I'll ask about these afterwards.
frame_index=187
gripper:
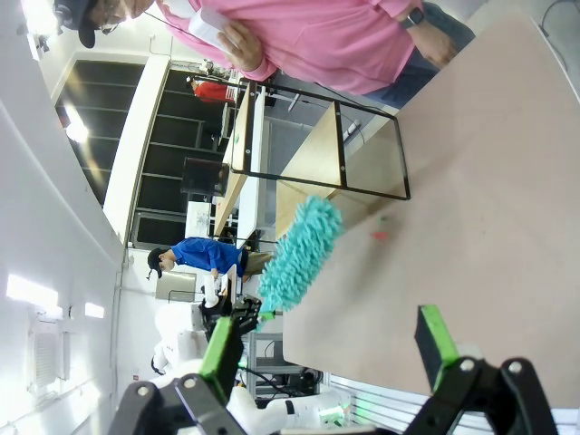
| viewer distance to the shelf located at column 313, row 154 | 0.7 meters |
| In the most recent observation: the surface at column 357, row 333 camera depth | 0.7 meters |
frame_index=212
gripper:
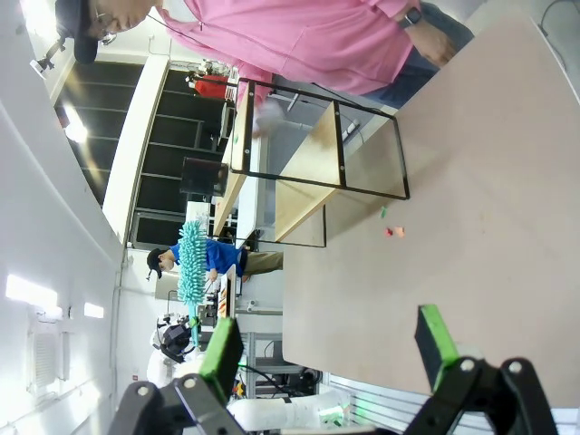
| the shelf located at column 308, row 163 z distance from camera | 0.7 meters |
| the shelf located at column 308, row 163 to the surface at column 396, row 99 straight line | 0.3 meters |
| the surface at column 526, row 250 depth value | 0.4 meters |
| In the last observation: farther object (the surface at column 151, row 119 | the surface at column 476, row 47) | the surface at column 151, row 119 |
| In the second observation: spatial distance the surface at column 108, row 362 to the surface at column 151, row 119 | 4.3 meters |
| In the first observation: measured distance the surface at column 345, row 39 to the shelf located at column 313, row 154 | 0.3 meters |
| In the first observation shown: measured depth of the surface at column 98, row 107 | 5.4 meters |
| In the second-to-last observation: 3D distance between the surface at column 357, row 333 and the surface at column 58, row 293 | 3.0 meters |
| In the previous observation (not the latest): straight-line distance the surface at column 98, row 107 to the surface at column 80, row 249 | 3.7 meters |
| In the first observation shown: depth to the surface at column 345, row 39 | 0.6 meters |
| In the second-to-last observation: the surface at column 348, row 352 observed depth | 0.8 meters |
